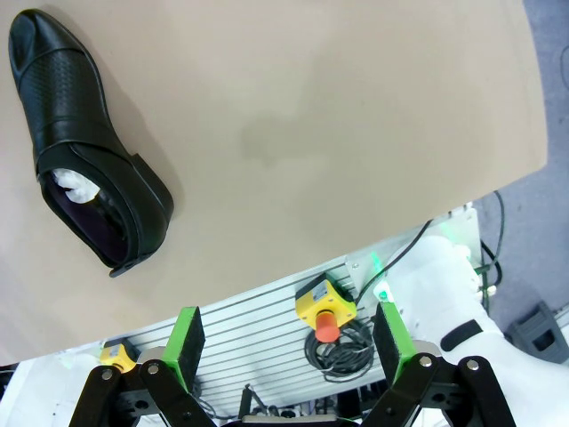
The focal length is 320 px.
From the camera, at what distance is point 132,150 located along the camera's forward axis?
0.938ft

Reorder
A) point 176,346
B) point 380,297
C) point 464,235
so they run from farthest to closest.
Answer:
point 380,297, point 464,235, point 176,346

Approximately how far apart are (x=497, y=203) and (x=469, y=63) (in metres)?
1.308

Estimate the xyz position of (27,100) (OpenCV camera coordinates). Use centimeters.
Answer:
(-22.6, -10.6, 20.4)

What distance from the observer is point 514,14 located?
0.214 meters

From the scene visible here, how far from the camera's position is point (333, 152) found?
0.965ft

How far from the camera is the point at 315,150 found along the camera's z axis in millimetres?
293

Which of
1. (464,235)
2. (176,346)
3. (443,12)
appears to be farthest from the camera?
(464,235)

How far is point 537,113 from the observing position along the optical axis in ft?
0.876

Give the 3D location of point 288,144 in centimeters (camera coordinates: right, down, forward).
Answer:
(0.4, -6.9, 28.9)

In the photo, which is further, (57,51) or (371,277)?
(371,277)

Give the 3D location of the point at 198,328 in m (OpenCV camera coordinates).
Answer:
(-0.036, 0.046, 0.129)

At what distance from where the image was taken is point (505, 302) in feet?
5.344

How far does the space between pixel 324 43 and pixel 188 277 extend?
290mm

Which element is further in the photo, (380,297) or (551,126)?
(551,126)

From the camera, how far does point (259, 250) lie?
1.145ft

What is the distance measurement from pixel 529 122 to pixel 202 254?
0.400 metres

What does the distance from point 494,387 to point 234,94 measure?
0.886 feet

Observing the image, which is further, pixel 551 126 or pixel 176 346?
pixel 551 126

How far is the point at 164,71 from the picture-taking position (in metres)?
0.250

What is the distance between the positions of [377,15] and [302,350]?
24.43 inches

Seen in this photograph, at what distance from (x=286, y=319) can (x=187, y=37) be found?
20.19 inches

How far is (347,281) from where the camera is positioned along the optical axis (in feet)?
1.776
